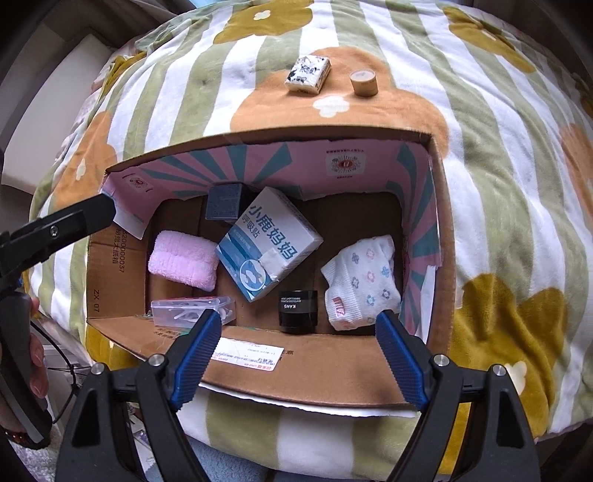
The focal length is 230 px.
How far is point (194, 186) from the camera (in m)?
0.216
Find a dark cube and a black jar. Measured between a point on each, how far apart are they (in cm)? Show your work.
Dark cube: pixel (224, 202), depth ≈ 20.4 cm
Black jar: pixel (298, 310), depth ≈ 18.5 cm
Gap in the image plane ≈ 11.8 cm
Depth gap = 20.4 − 18.5 = 1.9 cm
Distance = √(gap in the image plane² + depth gap²) = √(11.8² + 1.9²) = 12.0 cm
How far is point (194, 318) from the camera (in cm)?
19.7
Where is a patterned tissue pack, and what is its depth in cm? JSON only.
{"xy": [308, 73], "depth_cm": 23.6}
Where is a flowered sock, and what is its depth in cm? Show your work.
Location: (361, 284)
Edge pixels: (328, 287), (394, 279)
Apparent size = √((394 − 328)² + (287 − 279)²) = 66 px
Actual size ≈ 5.2 cm
Depth = focal length × actual size ÷ apparent size = 230 × 5.2 ÷ 66 = 18.1 cm
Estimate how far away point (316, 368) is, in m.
0.136
